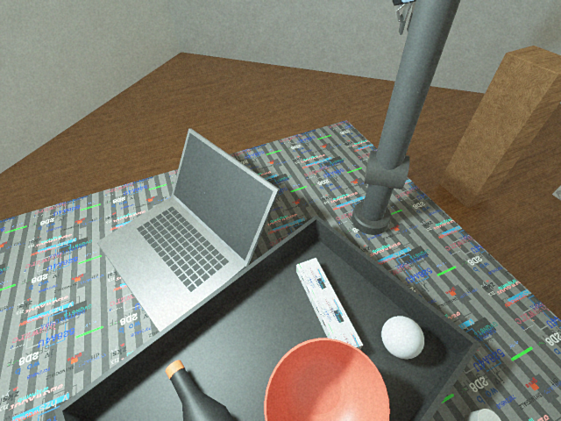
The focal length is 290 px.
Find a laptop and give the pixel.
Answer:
(192, 232)

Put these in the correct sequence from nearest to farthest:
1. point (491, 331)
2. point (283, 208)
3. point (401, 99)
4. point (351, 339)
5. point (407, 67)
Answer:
point (407, 67) → point (401, 99) → point (351, 339) → point (491, 331) → point (283, 208)

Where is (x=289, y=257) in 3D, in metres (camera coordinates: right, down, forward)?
(0.023, 0.116, 0.720)

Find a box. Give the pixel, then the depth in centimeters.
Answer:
(327,303), 60.2 centimeters

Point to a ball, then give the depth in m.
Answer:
[402, 337], 0.521 m

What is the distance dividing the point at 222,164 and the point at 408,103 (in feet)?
1.404

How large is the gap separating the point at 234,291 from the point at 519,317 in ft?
1.972

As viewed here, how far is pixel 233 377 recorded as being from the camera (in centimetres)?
55.3

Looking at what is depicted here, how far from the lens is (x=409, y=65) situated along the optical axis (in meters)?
0.463

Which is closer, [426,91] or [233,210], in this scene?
[426,91]

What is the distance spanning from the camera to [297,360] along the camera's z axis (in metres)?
0.515

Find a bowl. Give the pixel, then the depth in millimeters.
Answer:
(326, 385), 518 millimeters

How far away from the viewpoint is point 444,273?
0.679m

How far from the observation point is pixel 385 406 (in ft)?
1.482

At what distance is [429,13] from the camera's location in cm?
40.7

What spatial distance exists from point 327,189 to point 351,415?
1.837ft

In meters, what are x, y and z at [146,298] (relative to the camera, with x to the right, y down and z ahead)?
(-0.301, 0.198, 0.655)

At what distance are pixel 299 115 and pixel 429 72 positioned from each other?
2.373 metres

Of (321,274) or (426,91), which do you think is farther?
(321,274)

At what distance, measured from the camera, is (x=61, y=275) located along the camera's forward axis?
2.346 ft

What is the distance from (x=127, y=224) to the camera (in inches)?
31.46
